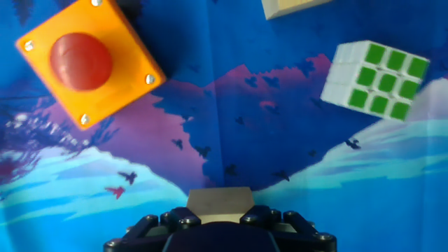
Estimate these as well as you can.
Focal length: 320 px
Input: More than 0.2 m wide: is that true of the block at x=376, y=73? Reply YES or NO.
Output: NO
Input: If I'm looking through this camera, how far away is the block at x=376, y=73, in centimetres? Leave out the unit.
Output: 25.4
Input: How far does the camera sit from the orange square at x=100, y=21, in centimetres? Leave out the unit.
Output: 22.8
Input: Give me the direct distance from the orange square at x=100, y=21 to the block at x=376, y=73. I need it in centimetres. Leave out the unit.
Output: 21.5
